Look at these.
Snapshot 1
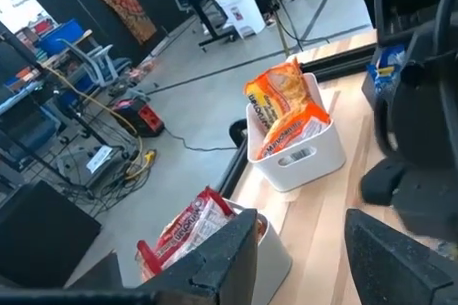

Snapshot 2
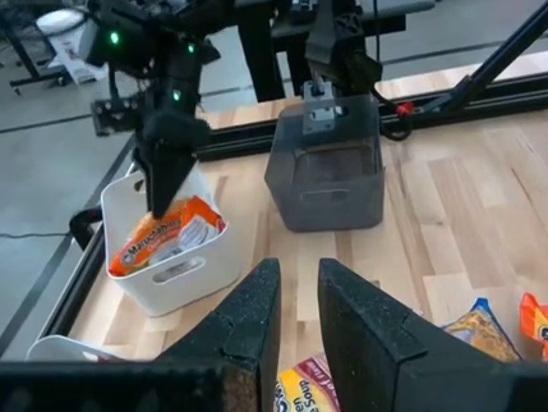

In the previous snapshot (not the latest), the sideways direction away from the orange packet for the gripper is left.
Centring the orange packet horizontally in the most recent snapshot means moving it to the right.
